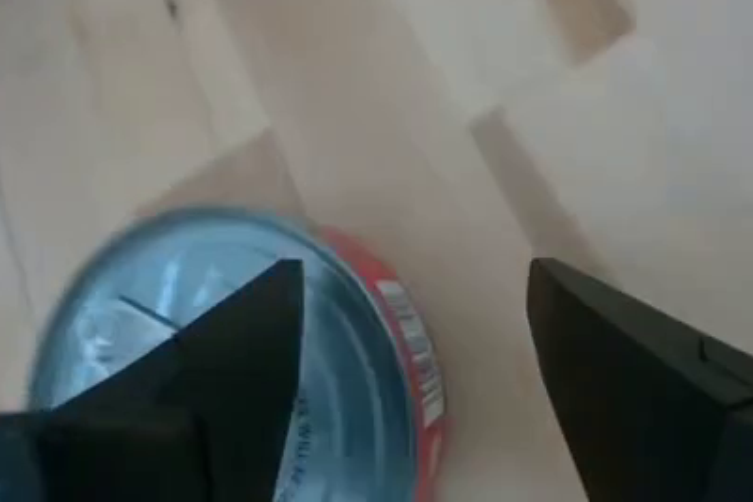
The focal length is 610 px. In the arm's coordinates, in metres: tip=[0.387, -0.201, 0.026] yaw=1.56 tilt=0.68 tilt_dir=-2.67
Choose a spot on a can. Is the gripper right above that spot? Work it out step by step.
Can: pixel (368, 418)
Spot straight below the gripper: (466, 285)
Error right in the image ≈ -0.013 m
Error up in the image ≈ -0.025 m
Image right, in the arm's axes = (cos(yaw), sin(yaw)) = (cos(1.56), sin(1.56)) = (0.011, 1.000)
Image up, in the arm's axes = (-sin(yaw), cos(yaw)) = (-1.000, 0.011)
Move = error right × image right + error up × image up = -0.013 × (0.011, 1.000) + (-0.025) × (-1.000, 0.011) = (0.025, -0.013) m
Goal = tip + move = (0.387, -0.201) + (0.025, -0.013) = (0.412, -0.214) m
Distance to move = √(0.025² + (-0.013)²) = 0.028 m
Lined up (within 0.02 m)? 0.028 ≥ 0.02, so no
